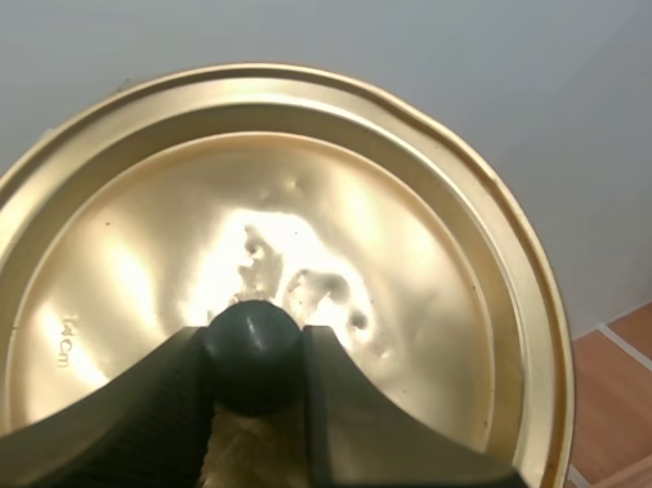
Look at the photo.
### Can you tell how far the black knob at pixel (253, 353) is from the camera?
11.3cm.

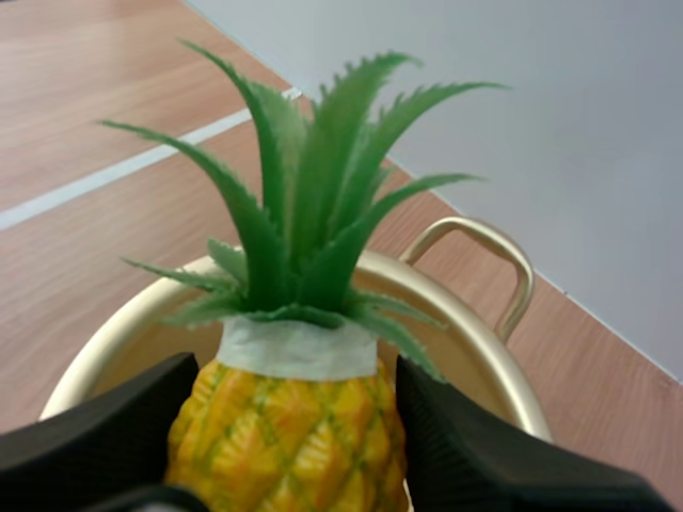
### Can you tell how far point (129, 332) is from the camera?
13.6cm.

